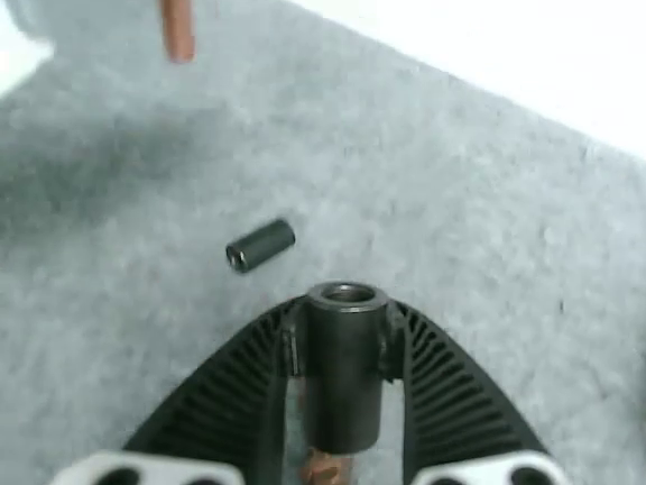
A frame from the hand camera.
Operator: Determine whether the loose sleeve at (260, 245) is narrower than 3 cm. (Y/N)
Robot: Y
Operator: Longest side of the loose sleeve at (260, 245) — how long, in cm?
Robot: 4 cm
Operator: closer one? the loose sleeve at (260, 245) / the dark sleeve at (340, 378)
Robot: the dark sleeve
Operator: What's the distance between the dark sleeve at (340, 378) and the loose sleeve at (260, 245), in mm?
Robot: 157 mm
